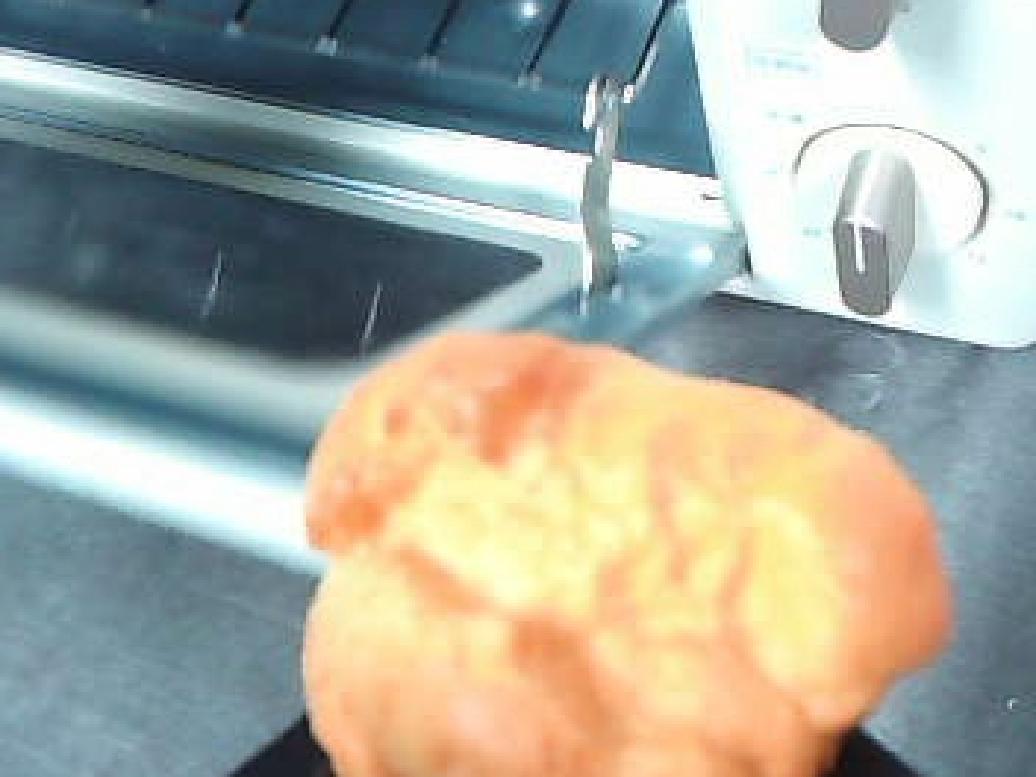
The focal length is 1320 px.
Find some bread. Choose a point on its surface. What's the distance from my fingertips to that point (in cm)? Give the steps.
Where the fingertips would meet: at (575, 723), depth ≈ 12.3 cm
Bread: at (616, 646), depth ≈ 8.7 cm
Forward = object depth - fingertip depth = 8.7 - 12.3 = -3.6 cm
Right of the fingertips ≈ 0.2 cm
Down from the fingertips ≈ -1.4 cm
Total distance = √(forward² + right² + down²) = √((-3.6)² + 0.2² + (-1.4)²) = 3.9 cm
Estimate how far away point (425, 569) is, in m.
0.091
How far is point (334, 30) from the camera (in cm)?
39.7
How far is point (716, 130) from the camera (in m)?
0.262
